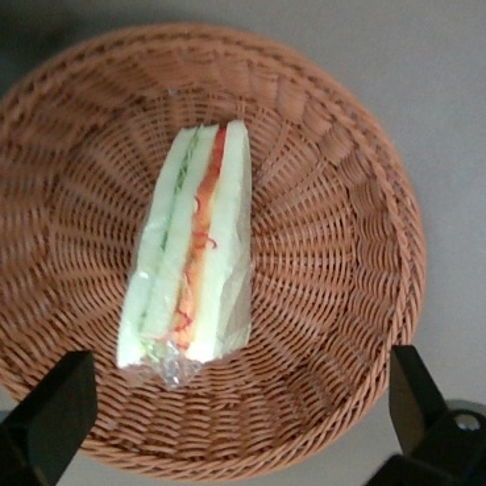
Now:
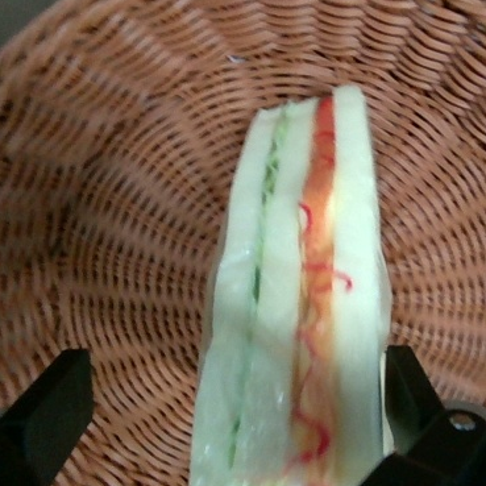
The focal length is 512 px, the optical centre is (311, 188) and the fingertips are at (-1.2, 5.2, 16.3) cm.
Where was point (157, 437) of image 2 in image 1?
[106, 330]
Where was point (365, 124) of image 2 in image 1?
[242, 150]
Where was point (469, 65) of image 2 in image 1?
[315, 116]
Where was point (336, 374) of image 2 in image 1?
[199, 290]
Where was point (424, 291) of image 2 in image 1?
[288, 256]
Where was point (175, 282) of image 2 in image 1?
[123, 232]
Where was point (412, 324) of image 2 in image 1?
[278, 279]
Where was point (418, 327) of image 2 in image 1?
[281, 281]
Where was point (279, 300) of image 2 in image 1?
[175, 251]
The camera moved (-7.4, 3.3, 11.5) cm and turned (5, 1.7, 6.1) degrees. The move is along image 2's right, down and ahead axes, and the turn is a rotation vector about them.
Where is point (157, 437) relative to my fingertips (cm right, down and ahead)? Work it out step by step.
Match in image 1: (106, 330)
Lens distortion: small
With the camera's turn undone = (106, 330) rotated by (-5, -1.7, -6.1) degrees = (101, 404)
Disparity in x = 101 - 157 = -56 px
Pixels from centre = 101 - 311 = -210 px
Depth = (focal length * move right - pixels from centre * move ahead) / disparity = (512 * (-7.4) - (-210) * 11.5) / (-56) = (-3788.8 - (-2415)) / (-56) = -1373.8 / (-56) = 24.5 cm
Right of the camera = (x - centre x) * depth / focal length = (157 - 311) * 24.5 / 512 = -7.4 cm
Down from the camera = (y - centre y) * depth / focal length = (437 - 188) * 24.5 / 512 = 11.9 cm
From the fingertips = (right, down, depth) - fingertips = (-7.4, 11.9, 24.5) - (-1.2, 5.2, 16.3) = (-6.2, 6.7, 8.2) cm
Between the fingers? no
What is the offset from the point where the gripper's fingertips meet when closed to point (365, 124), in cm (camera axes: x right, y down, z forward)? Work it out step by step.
Match in image 1: (242, 150)
Lens distortion: small
With the camera's turn undone = (242, 150) rotated by (-5, -1.7, -6.1) degrees = (225, 203)
Disparity in x = 225 - 365 = -140 px
Pixels from centre = 225 - 311 = -86 px
Depth = (focal length * move right - pixels from centre * move ahead) / disparity = (512 * (-7.4) - (-86) * 11.5) / (-140) = (-3788.8 - (-989)) / (-140) = -2799.8 / (-140) = 20.0 cm
Right of the camera = (x - centre x) * depth / focal length = (365 - 311) * 20.0 / 512 = 2.1 cm
Down from the camera = (y - centre y) * depth / focal length = (124 - 188) * 20.0 / 512 = -2.5 cm
From the fingertips = (right, down, depth) - fingertips = (2.1, -2.5, 20.0) - (-1.2, 5.2, 16.3) = (3.3, -7.7, 3.7) cm
Between the fingers? no
